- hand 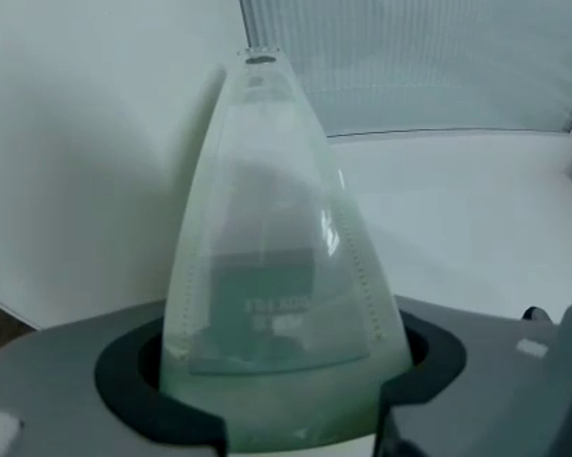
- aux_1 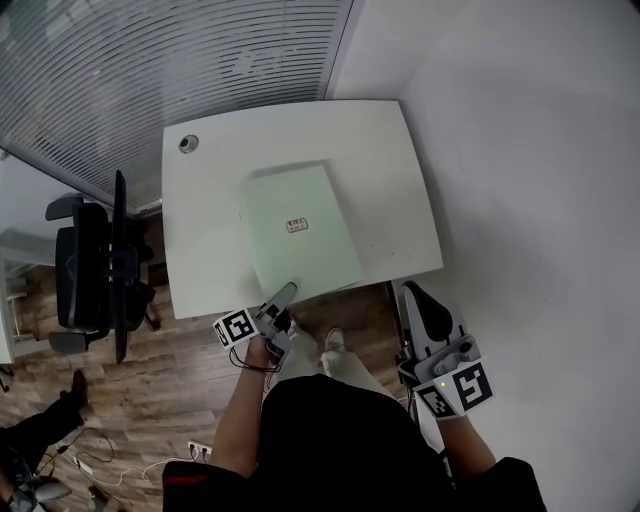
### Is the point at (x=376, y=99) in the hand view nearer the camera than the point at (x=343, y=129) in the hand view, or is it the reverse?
The point at (x=376, y=99) in the hand view

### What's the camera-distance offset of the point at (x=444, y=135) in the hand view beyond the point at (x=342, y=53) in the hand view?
17.0 centimetres

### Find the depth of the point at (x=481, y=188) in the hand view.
77.0 centimetres

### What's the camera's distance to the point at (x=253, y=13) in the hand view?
35.1 centimetres

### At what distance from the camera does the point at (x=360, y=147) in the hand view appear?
66.0 centimetres

